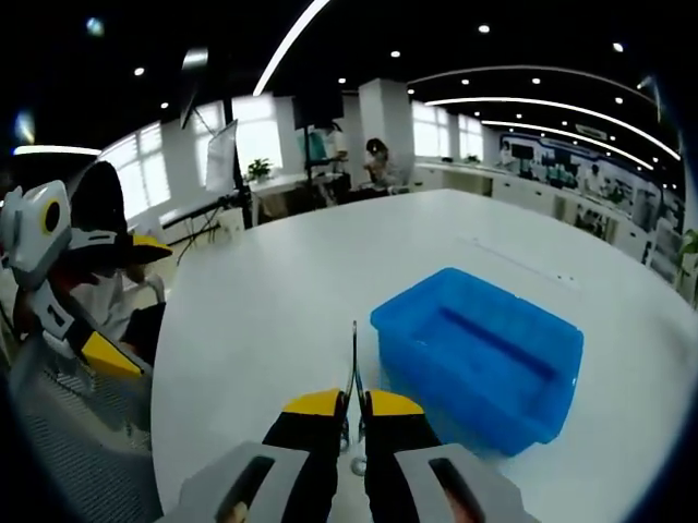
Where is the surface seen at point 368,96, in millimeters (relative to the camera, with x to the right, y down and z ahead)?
(309, -3414, 3280)

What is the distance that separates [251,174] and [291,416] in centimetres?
328.7

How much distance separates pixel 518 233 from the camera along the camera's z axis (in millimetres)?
459

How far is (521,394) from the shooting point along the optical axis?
5.50 inches

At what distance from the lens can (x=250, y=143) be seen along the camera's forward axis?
11.229 ft

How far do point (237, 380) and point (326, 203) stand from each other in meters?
2.30

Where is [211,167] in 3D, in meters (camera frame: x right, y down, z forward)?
(-0.543, -0.438, 0.696)

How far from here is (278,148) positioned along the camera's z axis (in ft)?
12.22

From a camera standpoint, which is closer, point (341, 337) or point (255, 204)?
point (341, 337)

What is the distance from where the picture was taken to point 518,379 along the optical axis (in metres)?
0.15

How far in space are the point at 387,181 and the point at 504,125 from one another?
15.450 ft

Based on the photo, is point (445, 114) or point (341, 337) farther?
point (445, 114)

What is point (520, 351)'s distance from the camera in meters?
0.17

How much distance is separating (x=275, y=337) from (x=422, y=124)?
18.724 ft

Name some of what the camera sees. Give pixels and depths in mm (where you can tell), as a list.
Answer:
- container (479, 353): 189 mm
- tweezers (354, 365)

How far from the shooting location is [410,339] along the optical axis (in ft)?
0.50

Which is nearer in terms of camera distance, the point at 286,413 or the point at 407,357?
the point at 286,413

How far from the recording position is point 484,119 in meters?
4.00
